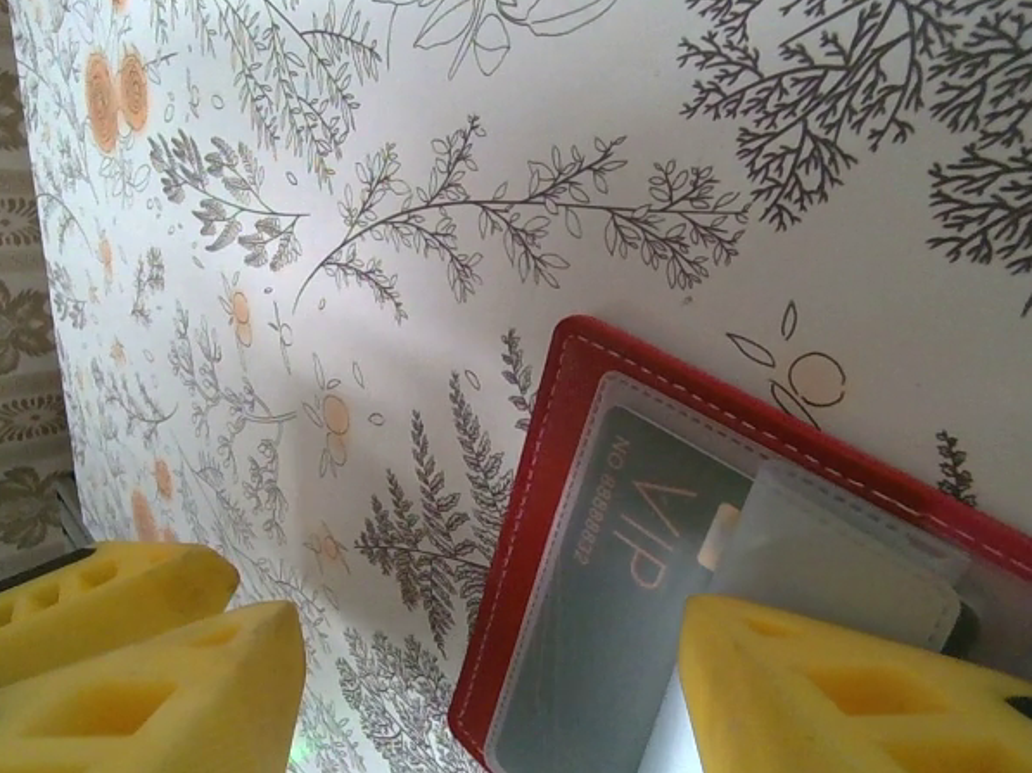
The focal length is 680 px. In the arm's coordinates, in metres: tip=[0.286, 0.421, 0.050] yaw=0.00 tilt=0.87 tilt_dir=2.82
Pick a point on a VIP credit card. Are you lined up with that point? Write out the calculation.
VIP credit card: pixel (595, 656)
Going straight down, the gripper lands at: (619, 560)
Gap right in the image ≈ -0.005 m
Gap up in the image ≈ -0.021 m
Image right, in the arm's axes = (cos(yaw), sin(yaw)) = (cos(0.00), sin(0.00)) = (1.000, 0.000)
Image up, in the arm's axes = (-sin(yaw), cos(yaw)) = (0.000, 1.000)
Move = gap right × image right + gap up × image up = -0.005 × (1.000, 0.000) + (-0.021) × (0.000, 1.000) = (-0.005, -0.021) m
New position = tip + move = (0.286, 0.421) + (-0.005, -0.021) = (0.281, 0.400) m
Length of the move = √((-0.005)² + (-0.021)²) = 0.022 m
Lined up (within 0.02 m)? 0.022 ≥ 0.02, so no
